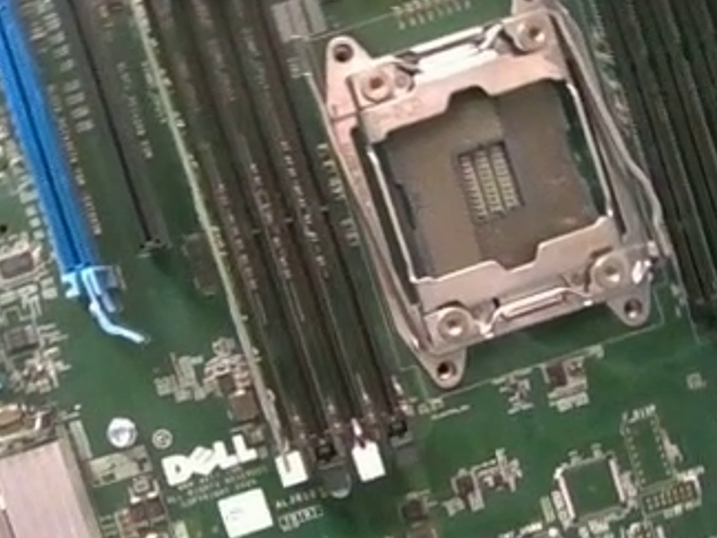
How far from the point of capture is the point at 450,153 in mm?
249

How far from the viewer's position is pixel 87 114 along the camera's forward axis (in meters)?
0.24

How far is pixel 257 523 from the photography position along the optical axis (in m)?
0.24

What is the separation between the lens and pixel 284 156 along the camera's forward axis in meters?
0.25

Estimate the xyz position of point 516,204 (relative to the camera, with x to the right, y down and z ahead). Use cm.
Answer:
(4.4, -1.8, 25.0)

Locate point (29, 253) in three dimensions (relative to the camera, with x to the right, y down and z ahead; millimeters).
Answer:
(-93, -4, 242)

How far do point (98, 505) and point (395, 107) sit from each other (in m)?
0.14

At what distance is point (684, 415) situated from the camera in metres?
0.26

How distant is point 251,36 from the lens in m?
0.24

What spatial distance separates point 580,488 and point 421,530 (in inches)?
1.87

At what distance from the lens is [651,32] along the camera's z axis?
25.3 cm

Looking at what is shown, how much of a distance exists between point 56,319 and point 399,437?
0.335 feet

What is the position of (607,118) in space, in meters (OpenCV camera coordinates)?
(0.069, -0.041, 0.248)

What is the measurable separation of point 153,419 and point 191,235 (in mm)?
54

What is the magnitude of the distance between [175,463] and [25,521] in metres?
0.04

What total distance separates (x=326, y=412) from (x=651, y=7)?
14.6 centimetres

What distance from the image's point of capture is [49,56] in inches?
9.64

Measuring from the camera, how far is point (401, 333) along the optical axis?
9.76 inches
